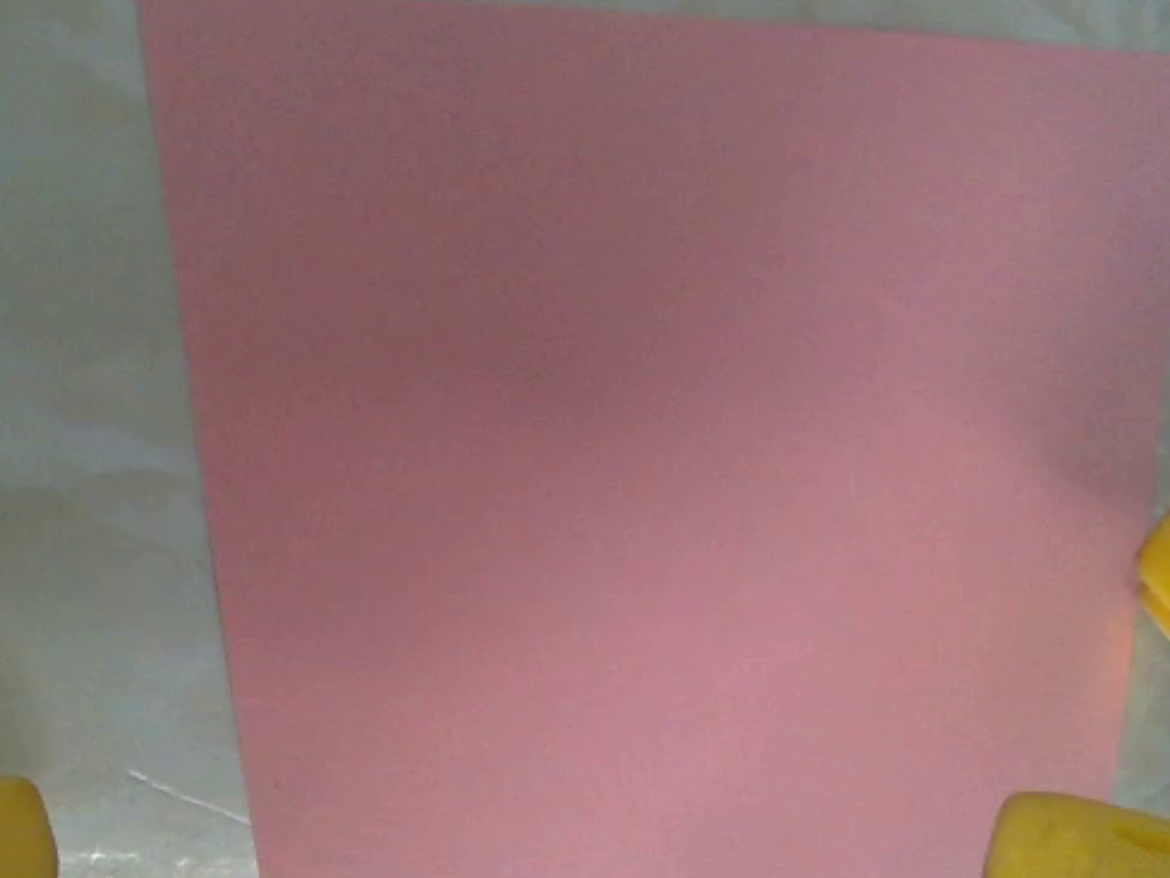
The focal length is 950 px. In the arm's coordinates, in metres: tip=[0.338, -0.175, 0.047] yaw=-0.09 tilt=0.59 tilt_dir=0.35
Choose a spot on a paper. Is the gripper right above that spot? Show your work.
Paper: at (672, 507)
Spot straight below the gripper: (382, 706)
Offset right in the image ≈ 0.045 m
Offset up in the image ≈ 0.021 m
Image right, in the arm's axes = (cos(yaw), sin(yaw)) = (cos(-0.09), sin(-0.09)) = (0.996, -0.090)
Image up, in the arm's axes = (-sin(yaw), cos(yaw)) = (0.090, 0.996)
Move = offset right × image right + offset up × image up = 0.045 × (0.996, -0.090) + 0.021 × (0.090, 0.996) = (0.047, 0.017) m
Goal = tip + move = (0.338, -0.175) + (0.047, 0.017) = (0.385, -0.158) m
Length of the move = √(0.047² + 0.017²) = 0.050 m
Lined up (within 0.02 m)? 0.050 ≥ 0.02, so no
